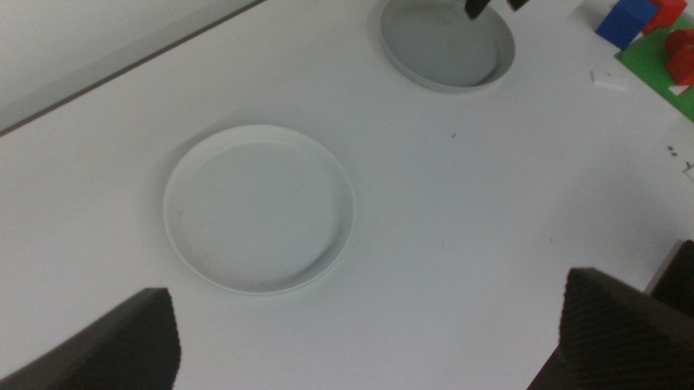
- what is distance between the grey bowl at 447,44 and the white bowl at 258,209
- 0.358 m
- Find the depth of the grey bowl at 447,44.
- 0.672 m
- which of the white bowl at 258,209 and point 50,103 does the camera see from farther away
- point 50,103
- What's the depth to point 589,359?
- 0.107 m
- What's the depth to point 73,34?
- 0.547 m
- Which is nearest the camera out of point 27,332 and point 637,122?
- point 27,332
